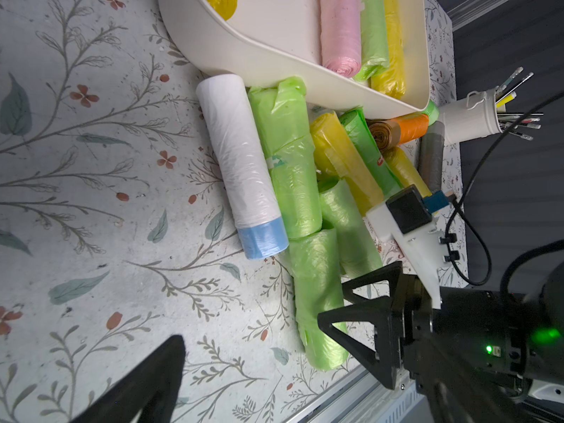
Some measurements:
Input: Set the gripper width for the white roll at (221, 93): how wide is it?
Output: approx. 3.8 cm
Input: Depth-wise, which is further back, the white roll at (221, 93) or the pink roll at (341, 37)?
Output: the pink roll
